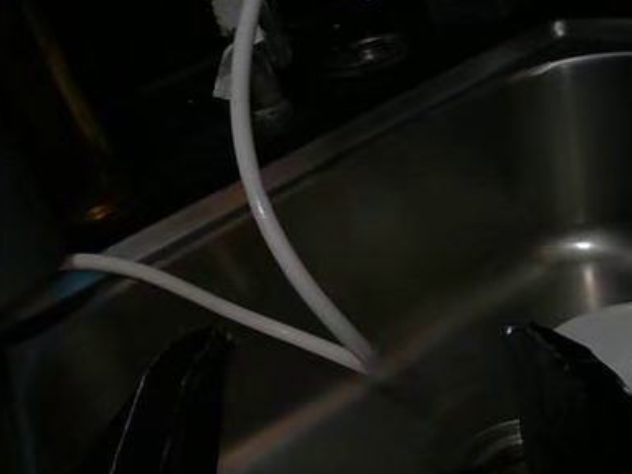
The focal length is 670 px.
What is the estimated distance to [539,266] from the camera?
0.56 metres

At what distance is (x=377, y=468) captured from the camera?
1.512 ft

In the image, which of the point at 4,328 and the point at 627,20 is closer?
the point at 4,328

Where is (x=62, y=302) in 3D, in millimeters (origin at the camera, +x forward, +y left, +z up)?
(406, 155, -40)

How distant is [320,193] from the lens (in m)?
0.47

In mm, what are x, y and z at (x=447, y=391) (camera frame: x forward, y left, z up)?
(502, -100, -119)

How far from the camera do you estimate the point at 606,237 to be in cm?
55.4

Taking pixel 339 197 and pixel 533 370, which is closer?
pixel 533 370

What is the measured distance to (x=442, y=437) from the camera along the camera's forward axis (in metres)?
0.47

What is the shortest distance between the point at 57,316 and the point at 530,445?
359 mm

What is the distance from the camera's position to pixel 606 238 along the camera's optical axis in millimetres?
553

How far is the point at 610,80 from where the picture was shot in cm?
51.3

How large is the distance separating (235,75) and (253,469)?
28.6cm

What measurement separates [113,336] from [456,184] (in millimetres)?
280

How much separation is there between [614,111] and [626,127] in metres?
0.01

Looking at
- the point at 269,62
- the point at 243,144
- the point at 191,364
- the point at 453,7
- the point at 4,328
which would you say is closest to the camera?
the point at 191,364

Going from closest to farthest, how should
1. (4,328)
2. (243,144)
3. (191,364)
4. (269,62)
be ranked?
(191,364) → (243,144) → (4,328) → (269,62)

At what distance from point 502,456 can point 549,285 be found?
167 mm

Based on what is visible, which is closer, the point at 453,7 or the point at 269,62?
the point at 269,62

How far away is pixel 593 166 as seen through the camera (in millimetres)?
544

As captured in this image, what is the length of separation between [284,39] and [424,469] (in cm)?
30.9

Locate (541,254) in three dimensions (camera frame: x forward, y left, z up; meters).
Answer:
(0.565, -0.193, -0.016)

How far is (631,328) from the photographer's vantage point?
1.509 ft
